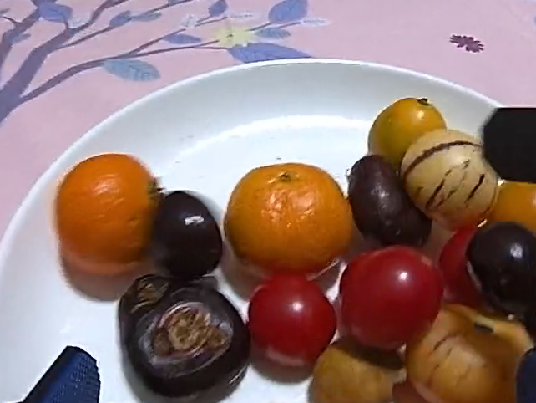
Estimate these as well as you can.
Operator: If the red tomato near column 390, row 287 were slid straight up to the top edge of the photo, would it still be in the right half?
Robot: yes
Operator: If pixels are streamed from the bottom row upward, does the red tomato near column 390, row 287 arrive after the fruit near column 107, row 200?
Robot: no
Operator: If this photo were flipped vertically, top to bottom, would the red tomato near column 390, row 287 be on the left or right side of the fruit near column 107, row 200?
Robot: right
